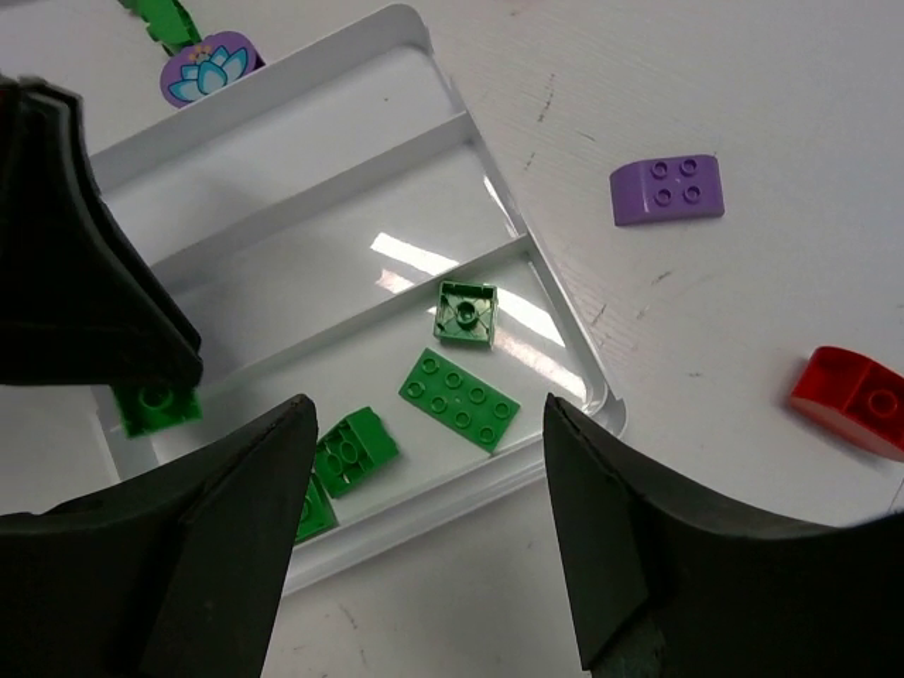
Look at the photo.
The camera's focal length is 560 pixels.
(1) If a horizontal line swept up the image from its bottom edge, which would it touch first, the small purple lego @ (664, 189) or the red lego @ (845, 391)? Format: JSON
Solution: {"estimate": "the red lego"}
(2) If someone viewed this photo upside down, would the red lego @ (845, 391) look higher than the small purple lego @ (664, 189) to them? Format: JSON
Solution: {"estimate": "yes"}
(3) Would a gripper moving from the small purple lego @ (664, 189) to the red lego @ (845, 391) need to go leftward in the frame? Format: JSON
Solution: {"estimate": "no"}
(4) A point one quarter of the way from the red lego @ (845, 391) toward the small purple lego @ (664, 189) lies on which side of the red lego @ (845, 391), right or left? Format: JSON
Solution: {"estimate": "left"}
